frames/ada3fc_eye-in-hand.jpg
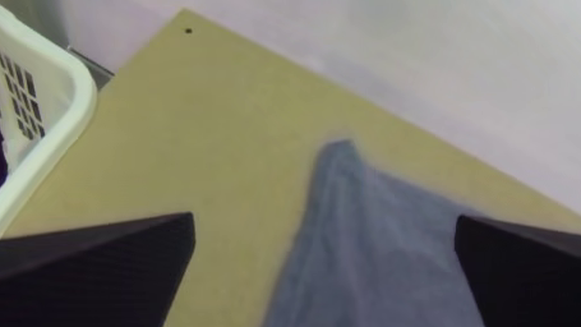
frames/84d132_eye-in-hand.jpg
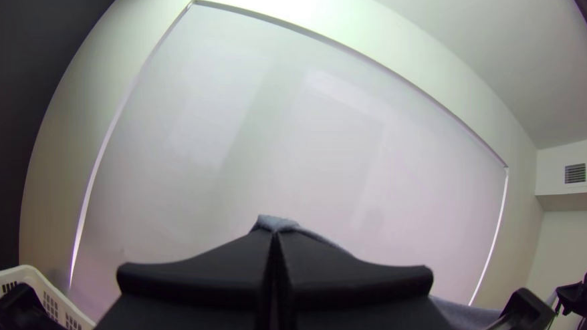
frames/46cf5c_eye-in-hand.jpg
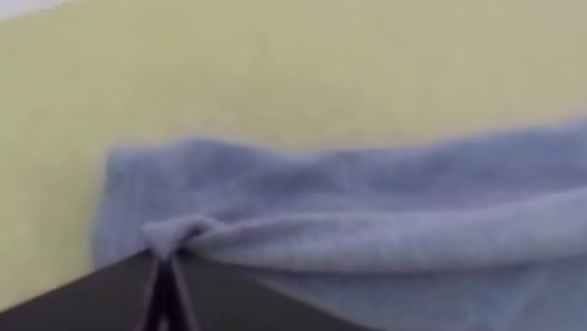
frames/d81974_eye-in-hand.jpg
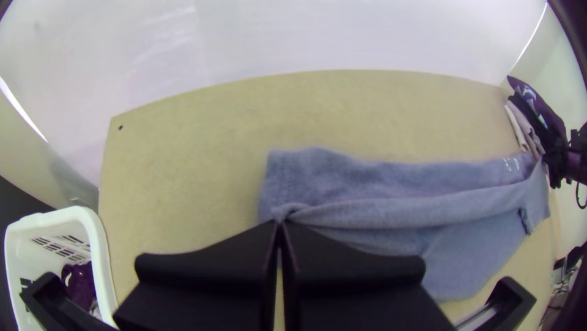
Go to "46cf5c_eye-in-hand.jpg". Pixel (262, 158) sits 0.235 meters from the camera.
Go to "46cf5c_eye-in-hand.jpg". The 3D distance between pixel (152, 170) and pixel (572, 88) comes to 0.326 meters.
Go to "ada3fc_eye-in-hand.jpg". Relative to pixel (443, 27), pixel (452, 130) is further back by 0.103 meters.
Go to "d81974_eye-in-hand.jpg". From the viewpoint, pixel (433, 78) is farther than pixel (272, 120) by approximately 0.071 meters.
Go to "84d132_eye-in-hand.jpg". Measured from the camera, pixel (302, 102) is 0.785 meters away.
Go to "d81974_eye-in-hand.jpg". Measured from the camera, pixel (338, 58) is 0.386 meters away.
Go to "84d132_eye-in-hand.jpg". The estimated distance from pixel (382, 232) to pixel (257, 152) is 0.522 meters.
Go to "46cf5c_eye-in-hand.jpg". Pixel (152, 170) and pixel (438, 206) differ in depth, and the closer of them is pixel (152, 170).
